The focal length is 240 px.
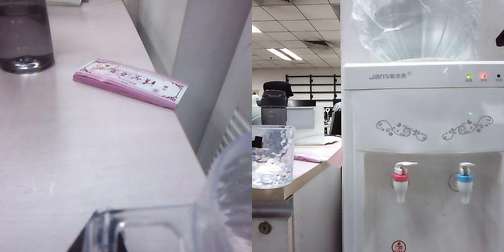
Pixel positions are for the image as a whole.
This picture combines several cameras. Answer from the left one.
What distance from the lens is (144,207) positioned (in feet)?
0.544

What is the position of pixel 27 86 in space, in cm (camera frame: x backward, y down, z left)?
(-27.4, -4.5, 11.4)

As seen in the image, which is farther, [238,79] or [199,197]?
[238,79]

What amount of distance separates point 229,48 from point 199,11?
0.068 m

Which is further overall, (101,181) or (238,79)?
(238,79)

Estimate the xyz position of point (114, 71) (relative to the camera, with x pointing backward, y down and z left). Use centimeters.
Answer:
(-29.3, -6.7, 1.5)

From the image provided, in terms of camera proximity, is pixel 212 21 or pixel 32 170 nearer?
pixel 32 170

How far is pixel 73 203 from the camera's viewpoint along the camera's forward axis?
165 millimetres

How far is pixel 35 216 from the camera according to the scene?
0.156 m

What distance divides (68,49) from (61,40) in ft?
0.131

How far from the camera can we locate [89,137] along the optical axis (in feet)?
0.707

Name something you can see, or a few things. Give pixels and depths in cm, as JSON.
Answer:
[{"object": "pink packet", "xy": [130, 82], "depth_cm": 27.7}]

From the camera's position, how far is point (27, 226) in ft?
0.494

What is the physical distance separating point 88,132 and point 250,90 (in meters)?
0.200

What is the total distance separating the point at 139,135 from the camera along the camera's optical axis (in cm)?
22.2

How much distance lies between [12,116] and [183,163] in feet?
0.547

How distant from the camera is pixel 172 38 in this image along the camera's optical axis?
348 millimetres

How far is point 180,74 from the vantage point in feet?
1.159
